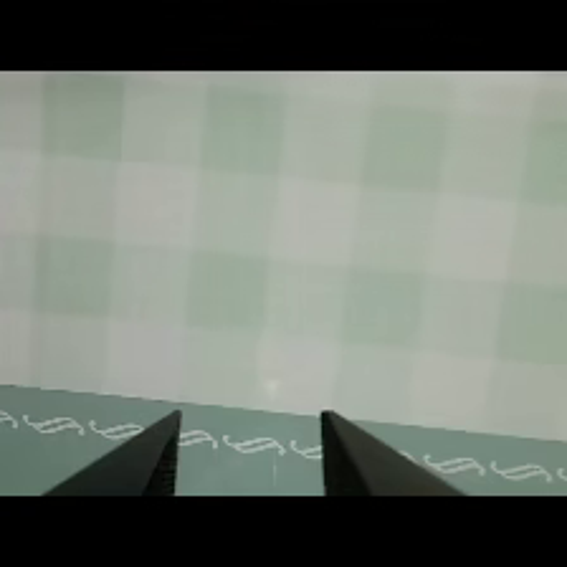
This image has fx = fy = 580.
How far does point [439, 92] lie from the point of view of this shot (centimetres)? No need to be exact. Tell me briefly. Roughly 29 cm.
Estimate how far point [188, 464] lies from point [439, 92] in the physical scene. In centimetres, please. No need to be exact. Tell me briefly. They're about 23 cm apart.
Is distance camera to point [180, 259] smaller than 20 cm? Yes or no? no
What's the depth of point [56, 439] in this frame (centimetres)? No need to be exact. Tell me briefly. Somewhere near 31 cm.
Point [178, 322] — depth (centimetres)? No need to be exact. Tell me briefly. It's about 30 cm away.
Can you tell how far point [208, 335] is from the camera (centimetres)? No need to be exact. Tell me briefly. 30 cm, roughly.
